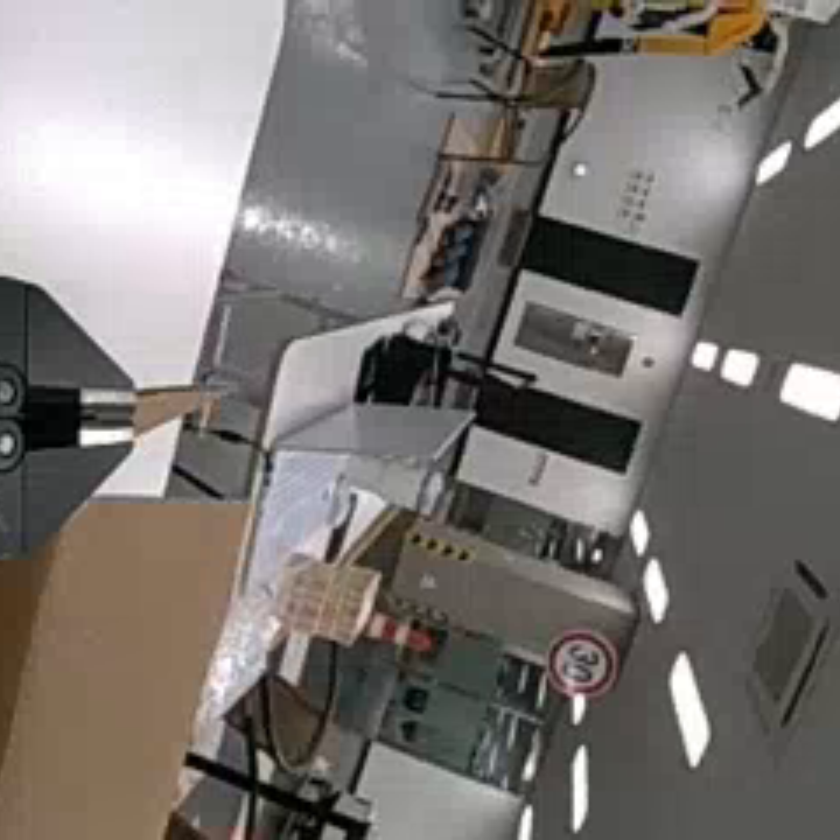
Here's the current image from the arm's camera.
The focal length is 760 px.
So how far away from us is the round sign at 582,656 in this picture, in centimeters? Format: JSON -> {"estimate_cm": 493.6}
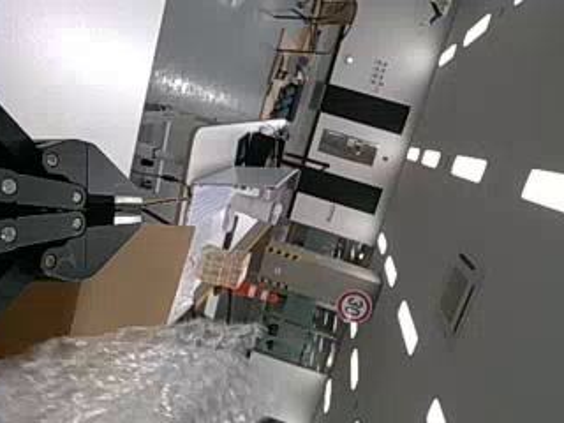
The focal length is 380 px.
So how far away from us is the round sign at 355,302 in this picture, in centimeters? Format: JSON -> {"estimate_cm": 500.6}
